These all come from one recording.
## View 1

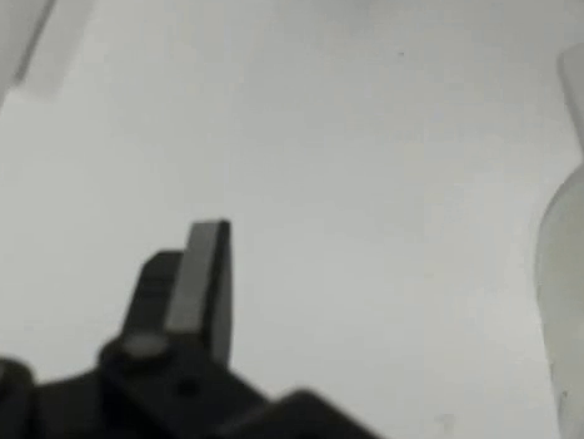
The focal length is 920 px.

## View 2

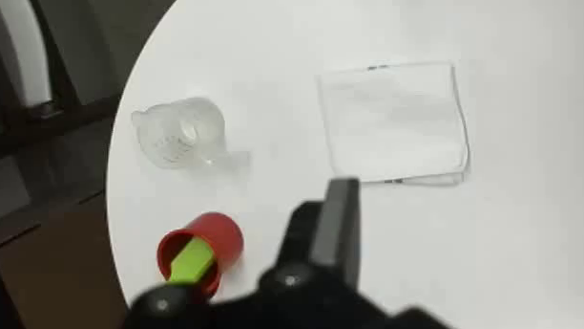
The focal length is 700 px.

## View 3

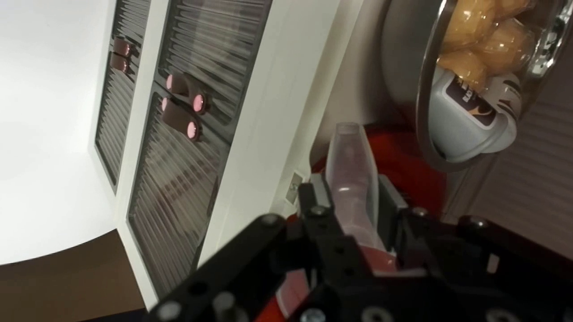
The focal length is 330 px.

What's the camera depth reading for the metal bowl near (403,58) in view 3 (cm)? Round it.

21 cm.

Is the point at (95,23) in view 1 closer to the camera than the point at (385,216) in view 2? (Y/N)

Y.

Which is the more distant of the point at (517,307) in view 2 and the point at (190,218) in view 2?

The point at (190,218) in view 2.

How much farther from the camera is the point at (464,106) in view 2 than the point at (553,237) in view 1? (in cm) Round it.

57 cm.

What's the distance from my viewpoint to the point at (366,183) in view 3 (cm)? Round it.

17 cm.

